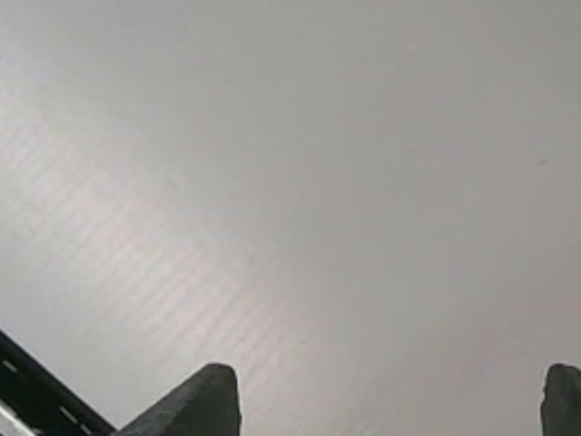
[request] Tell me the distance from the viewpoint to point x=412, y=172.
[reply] 30.5 cm
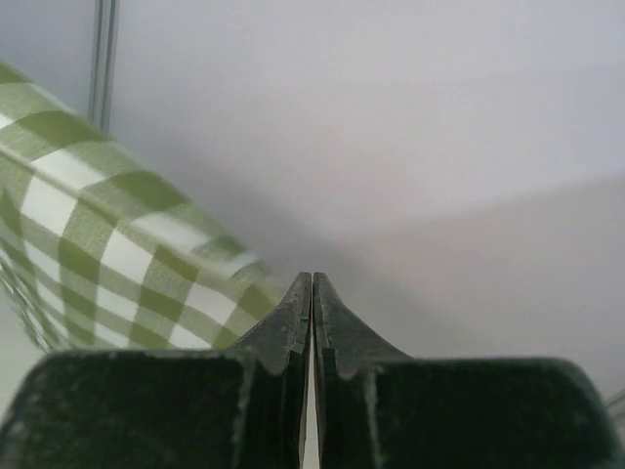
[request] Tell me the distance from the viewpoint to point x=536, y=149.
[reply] 55.8 cm
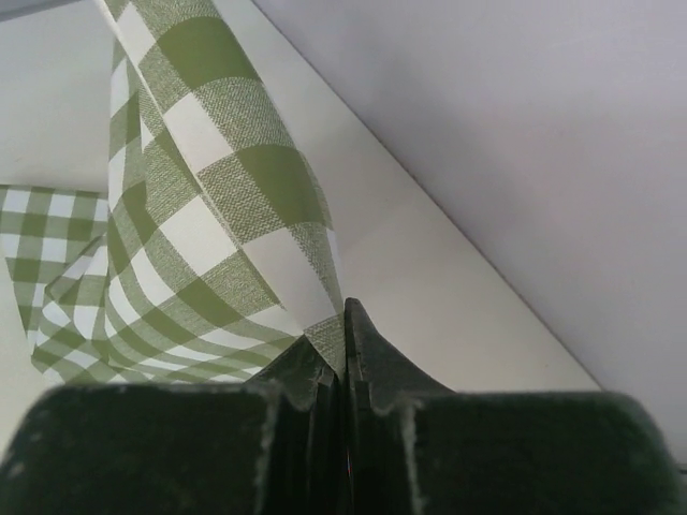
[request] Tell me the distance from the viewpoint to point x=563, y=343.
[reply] 67.5 cm
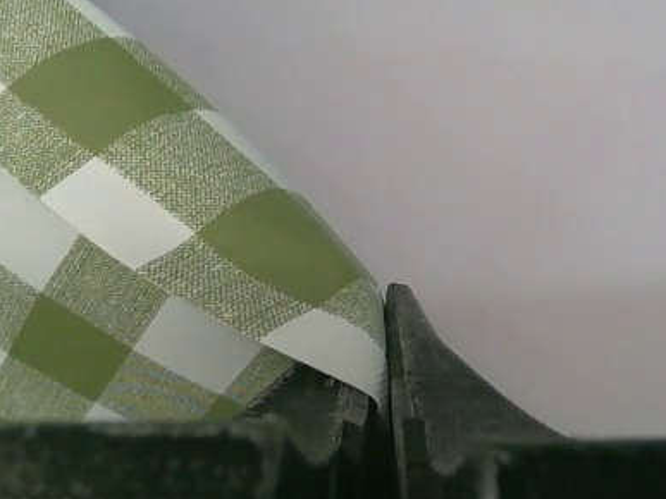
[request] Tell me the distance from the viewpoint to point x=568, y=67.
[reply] 64.1 cm
